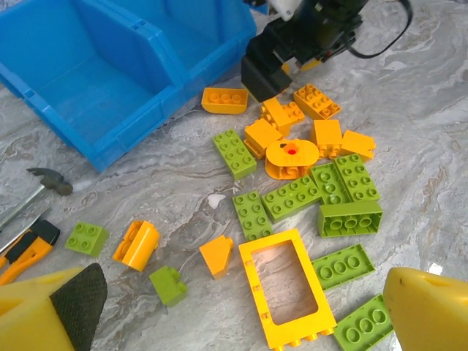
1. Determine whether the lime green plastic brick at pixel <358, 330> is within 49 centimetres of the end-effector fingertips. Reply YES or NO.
YES.
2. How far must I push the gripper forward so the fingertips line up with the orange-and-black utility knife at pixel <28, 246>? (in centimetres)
18.1 centimetres.
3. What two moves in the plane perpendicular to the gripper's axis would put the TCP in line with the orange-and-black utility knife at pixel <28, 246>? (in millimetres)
238 millimetres left, 137 millimetres down.
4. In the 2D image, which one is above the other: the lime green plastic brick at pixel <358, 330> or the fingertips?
The fingertips.
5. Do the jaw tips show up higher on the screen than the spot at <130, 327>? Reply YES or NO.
YES.
